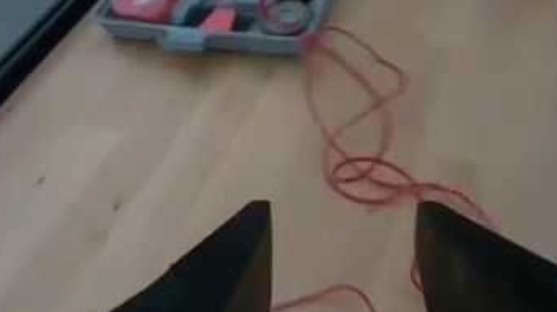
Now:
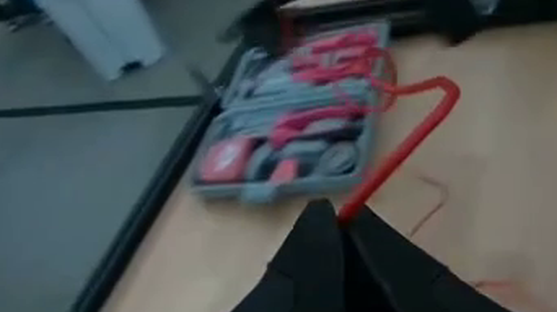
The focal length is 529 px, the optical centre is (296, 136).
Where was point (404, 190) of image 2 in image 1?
[358, 69]
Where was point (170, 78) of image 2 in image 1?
out of view
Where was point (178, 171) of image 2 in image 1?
[87, 1]
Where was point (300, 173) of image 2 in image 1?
[237, 25]
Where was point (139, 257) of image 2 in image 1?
[22, 91]
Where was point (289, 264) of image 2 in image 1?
on the gripper
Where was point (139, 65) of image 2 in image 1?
out of view
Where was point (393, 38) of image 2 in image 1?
out of view
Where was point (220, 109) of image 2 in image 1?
out of view
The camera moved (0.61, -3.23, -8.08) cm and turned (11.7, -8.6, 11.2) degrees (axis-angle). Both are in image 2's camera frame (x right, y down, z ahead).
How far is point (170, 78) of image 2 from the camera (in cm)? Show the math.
Match in image 1: out of view, so can't triangulate
Estimated depth ≈ 255.5 cm
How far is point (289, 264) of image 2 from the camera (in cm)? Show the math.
Match in image 1: it moves with the camera, so can't triangulate
Estimated depth ≈ 7.7 cm
